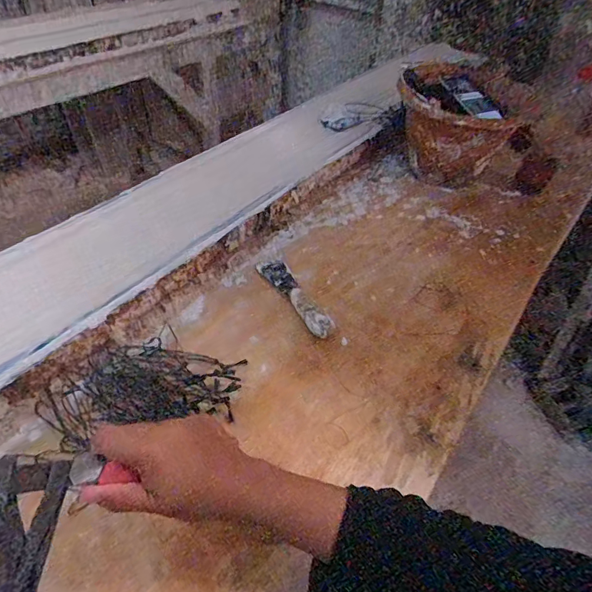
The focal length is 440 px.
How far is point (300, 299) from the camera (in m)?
0.612
